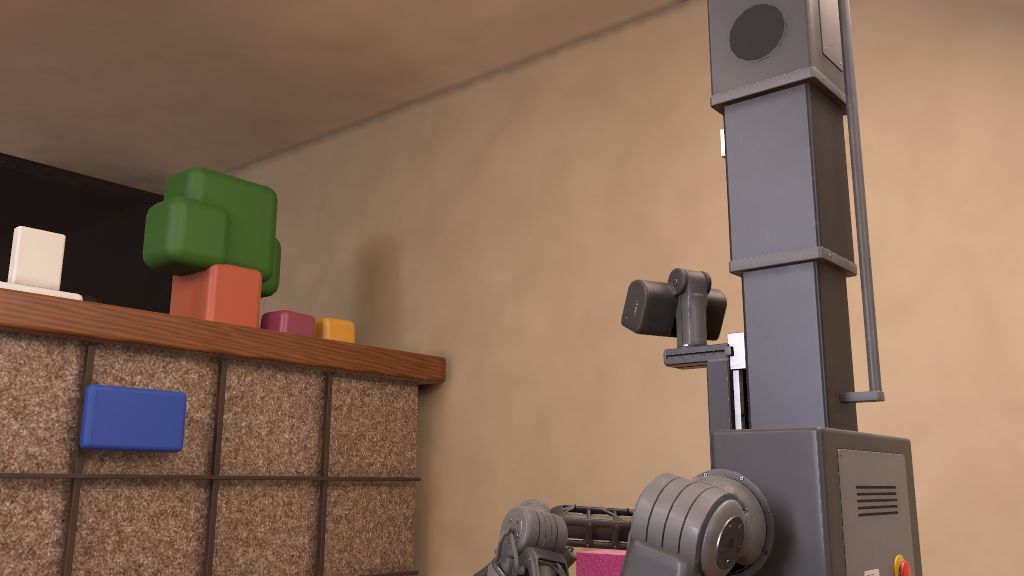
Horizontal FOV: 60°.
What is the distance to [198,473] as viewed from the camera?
323.7cm

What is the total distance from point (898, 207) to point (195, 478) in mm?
2596

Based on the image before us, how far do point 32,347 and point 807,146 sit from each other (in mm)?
2574

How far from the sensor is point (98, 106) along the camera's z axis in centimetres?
473.0

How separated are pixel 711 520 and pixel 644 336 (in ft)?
8.560

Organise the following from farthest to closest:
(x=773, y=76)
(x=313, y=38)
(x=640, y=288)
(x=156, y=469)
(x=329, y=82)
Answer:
(x=329, y=82) → (x=313, y=38) → (x=156, y=469) → (x=640, y=288) → (x=773, y=76)

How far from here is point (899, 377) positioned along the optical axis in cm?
289.0

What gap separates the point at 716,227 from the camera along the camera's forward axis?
3.408 meters

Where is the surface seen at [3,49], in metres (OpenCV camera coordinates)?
(-2.337, -1.096, 4.111)

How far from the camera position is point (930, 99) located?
2.975 m

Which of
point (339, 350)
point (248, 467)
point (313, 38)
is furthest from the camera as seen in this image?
point (313, 38)

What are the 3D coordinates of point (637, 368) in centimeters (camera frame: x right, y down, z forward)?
(49.5, 31.7, 352.8)

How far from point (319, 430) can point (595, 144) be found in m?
1.674

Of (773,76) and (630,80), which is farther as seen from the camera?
(630,80)

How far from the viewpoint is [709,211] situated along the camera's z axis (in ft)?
11.283

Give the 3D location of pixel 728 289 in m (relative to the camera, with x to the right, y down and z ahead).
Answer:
(0.807, 0.006, 3.332)

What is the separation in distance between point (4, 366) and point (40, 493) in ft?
1.360

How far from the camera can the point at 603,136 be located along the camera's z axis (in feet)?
12.567

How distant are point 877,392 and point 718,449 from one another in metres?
0.223

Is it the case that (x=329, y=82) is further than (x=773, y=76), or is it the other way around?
(x=329, y=82)

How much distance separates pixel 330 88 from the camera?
4503 millimetres

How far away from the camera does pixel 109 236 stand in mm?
5393
